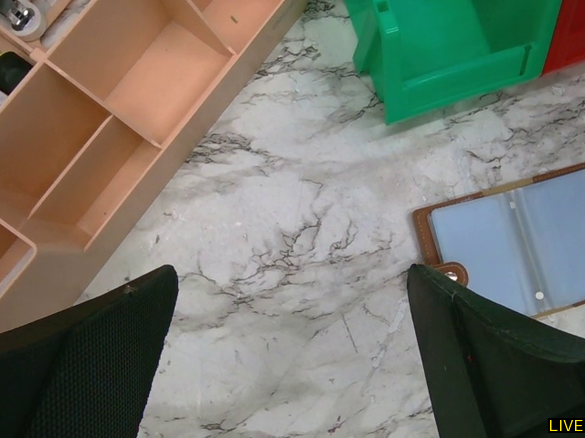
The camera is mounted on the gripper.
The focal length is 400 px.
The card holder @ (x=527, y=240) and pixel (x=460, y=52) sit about 16cm from each other.
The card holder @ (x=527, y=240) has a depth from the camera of 29cm.
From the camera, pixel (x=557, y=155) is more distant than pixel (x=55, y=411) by 22cm.
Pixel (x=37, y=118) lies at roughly 24cm from the camera.
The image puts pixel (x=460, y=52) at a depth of 31cm.
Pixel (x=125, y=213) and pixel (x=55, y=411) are 21cm apart.
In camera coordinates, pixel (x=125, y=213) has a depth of 27cm.
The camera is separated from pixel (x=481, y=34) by 31cm.
